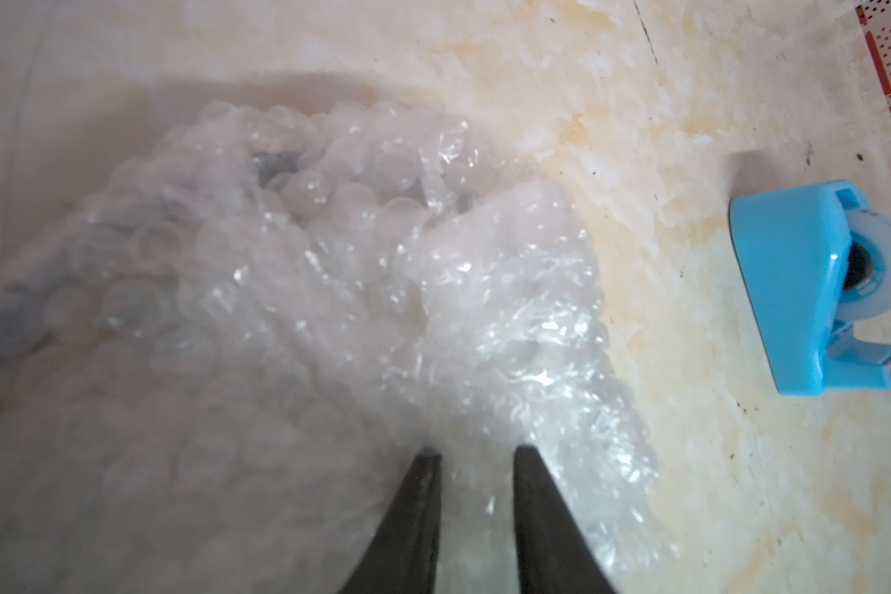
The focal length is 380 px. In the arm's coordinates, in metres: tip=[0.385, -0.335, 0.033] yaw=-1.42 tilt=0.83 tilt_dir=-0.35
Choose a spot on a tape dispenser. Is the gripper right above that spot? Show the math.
Tape dispenser: pixel (796, 291)
Where the gripper would land: (469, 466)
Error right in the picture ≈ 0.181 m
Error up in the picture ≈ 0.052 m
Picture right, in the arm's axes = (cos(yaw), sin(yaw)) = (cos(-1.42), sin(-1.42)) = (0.150, -0.989)
Picture up, in the arm's axes = (-sin(yaw), cos(yaw)) = (0.989, 0.150)
Move = error right × picture right + error up × picture up = 0.181 × (0.150, -0.989) + 0.052 × (0.989, 0.150) = (0.079, -0.171) m
Target = tip + move = (0.385, -0.335) + (0.079, -0.171) = (0.464, -0.506) m
Length of the move = √(0.079² + (-0.171)²) = 0.188 m
Lined up (within 0.02 m)? 0.188 ≥ 0.02, so no
